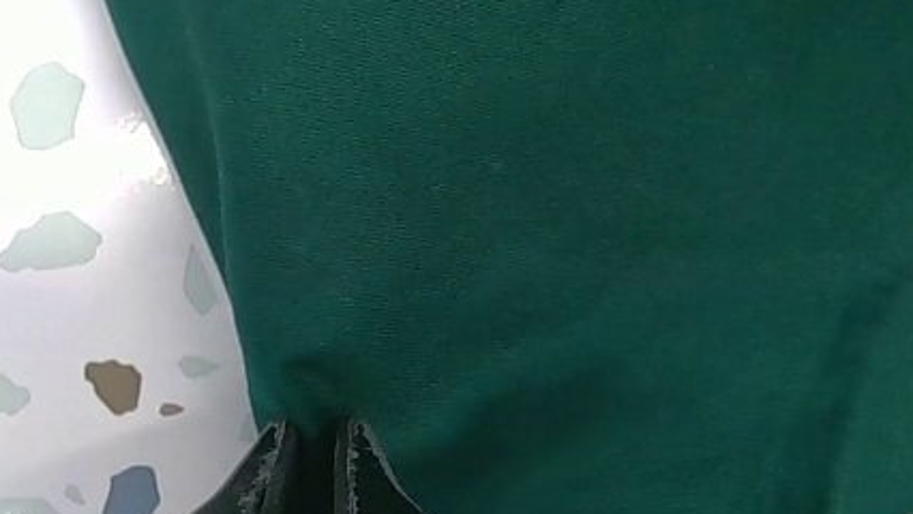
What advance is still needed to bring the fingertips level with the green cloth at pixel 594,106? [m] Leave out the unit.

0.065

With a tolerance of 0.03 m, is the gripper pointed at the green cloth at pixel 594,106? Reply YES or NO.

NO

